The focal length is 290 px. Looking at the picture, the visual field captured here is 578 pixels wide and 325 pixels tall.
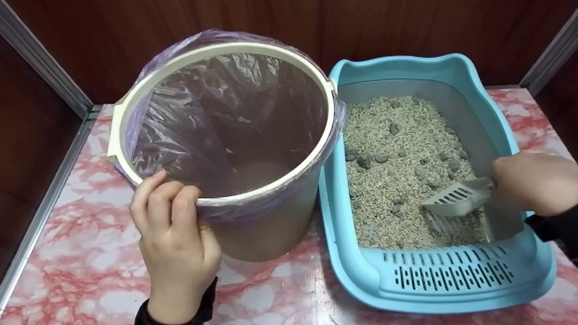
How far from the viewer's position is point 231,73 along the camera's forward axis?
43.0 cm

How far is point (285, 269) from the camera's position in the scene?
1.646 ft

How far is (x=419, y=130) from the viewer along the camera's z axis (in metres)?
0.628

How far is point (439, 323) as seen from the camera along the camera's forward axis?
1.445ft

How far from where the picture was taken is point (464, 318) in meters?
0.443

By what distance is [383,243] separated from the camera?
1.682 ft

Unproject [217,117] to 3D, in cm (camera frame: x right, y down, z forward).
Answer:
(-11.8, -7.4, 47.7)

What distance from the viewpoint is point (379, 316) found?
1.484 feet

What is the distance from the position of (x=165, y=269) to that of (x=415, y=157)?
495mm

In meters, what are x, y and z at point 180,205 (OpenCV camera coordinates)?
(-0.097, 0.038, 0.256)

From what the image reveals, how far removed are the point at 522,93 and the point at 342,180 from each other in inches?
23.74

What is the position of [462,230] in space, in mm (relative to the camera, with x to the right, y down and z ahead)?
(321, 125, 519)

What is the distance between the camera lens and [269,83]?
41.7 centimetres

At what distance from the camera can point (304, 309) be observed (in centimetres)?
46.4

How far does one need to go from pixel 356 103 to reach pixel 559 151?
1.468ft

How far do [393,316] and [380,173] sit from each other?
253 mm
